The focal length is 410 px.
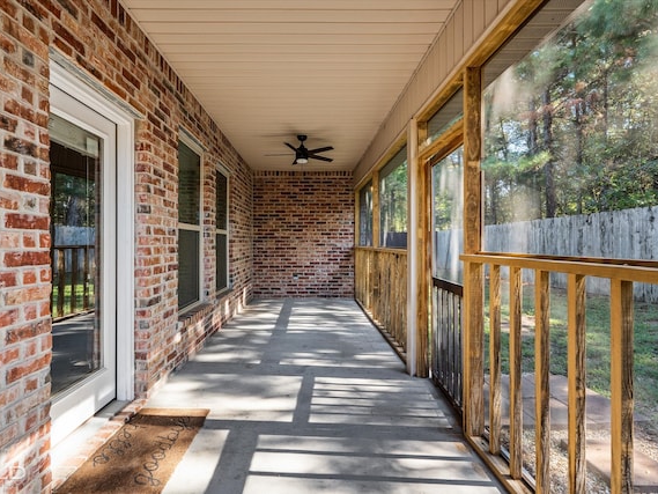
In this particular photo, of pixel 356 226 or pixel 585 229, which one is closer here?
pixel 585 229

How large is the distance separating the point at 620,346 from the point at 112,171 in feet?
9.18

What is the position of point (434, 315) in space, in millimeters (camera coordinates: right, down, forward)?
(815, 530, 3219)

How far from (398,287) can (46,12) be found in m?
3.56

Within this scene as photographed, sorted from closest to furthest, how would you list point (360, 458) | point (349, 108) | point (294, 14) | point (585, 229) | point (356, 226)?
point (585, 229) → point (360, 458) → point (294, 14) → point (349, 108) → point (356, 226)

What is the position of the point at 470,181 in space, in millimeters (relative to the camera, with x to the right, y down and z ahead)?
(811, -380, 2393)

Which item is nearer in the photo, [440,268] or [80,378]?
[80,378]

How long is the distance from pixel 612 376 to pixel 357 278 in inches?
251

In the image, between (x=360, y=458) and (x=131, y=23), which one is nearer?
(x=360, y=458)

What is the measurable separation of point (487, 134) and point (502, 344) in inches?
46.5

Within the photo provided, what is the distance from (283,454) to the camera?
6.97 ft

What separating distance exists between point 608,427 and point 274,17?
9.00ft

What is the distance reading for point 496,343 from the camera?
6.86 feet

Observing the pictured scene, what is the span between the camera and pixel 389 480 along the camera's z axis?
6.26ft

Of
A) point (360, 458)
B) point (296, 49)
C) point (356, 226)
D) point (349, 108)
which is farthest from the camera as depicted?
point (356, 226)

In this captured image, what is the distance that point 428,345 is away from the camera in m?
3.42

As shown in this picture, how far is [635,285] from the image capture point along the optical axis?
1264 millimetres

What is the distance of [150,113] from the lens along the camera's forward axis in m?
2.92

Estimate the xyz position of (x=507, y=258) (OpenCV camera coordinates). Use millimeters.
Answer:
(829, 54, 1942)

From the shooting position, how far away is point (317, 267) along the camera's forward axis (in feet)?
27.1

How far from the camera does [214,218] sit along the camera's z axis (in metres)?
4.93

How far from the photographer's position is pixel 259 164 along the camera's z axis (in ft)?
24.9

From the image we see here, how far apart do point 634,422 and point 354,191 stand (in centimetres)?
704
